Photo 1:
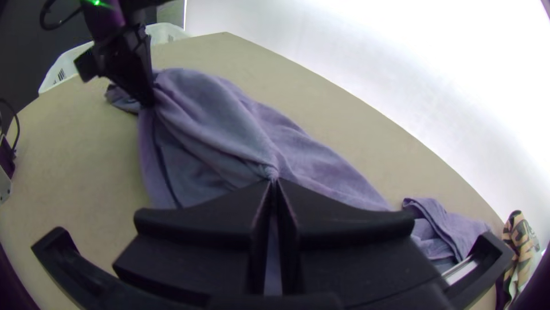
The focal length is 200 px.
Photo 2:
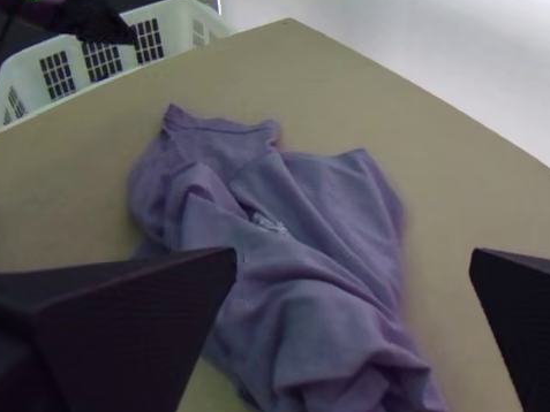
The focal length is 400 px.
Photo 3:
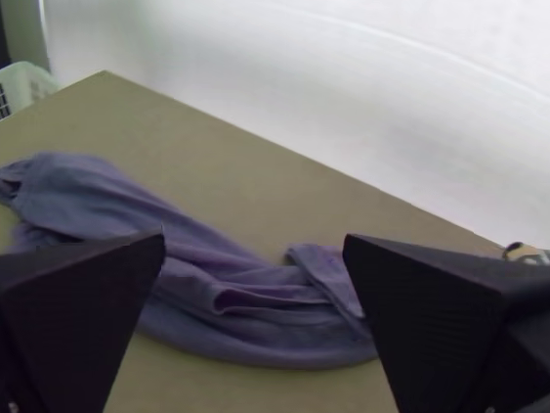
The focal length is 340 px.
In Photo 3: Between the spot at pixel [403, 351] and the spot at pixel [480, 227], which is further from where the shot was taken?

The spot at pixel [480, 227]

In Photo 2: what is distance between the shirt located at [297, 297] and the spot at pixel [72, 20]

About 36 centimetres

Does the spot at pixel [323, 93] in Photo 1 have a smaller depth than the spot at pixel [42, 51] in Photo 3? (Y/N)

Y

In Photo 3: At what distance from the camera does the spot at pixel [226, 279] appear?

About 33 centimetres

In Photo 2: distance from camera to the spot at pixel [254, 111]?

About 53 centimetres

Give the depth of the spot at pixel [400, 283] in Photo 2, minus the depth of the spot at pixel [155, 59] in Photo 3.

-32 centimetres

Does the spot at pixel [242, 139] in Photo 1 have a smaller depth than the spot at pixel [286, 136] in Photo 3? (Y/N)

Y

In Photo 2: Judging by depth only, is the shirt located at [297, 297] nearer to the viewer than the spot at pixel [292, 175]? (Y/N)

Y

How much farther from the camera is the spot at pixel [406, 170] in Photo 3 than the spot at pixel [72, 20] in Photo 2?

16 centimetres

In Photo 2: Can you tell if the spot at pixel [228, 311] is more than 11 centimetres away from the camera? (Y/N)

Y

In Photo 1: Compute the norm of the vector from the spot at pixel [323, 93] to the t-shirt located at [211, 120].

About 25 centimetres

